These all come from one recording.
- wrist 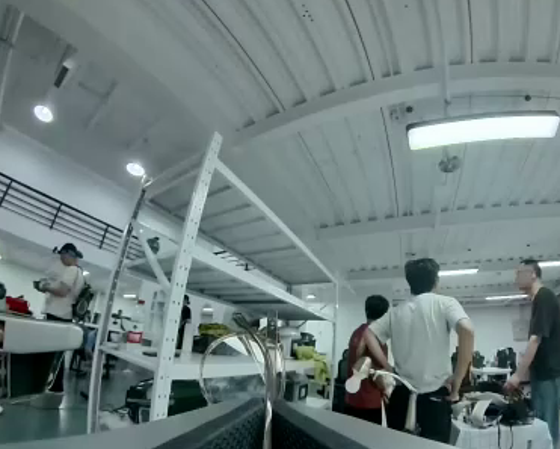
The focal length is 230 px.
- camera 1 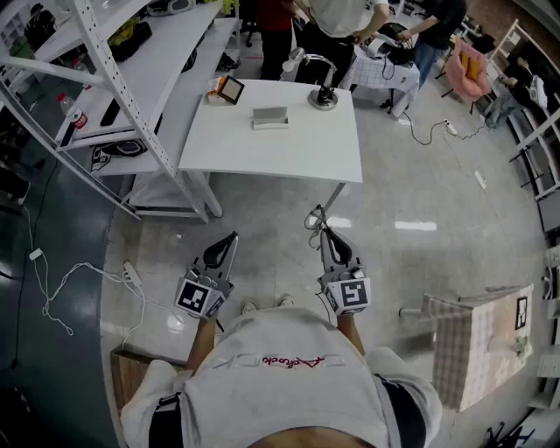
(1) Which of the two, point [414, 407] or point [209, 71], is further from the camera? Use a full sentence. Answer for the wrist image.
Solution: In terms of distance to the camera, between point [414, 407] and point [209, 71] the larger belongs to point [209, 71].
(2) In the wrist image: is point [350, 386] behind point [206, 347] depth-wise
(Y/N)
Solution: N
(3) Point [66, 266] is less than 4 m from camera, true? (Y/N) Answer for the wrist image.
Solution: Y
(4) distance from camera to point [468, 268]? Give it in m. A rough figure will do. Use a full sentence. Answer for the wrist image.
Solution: Point [468, 268] lies at roughly 3.8 m from the camera.
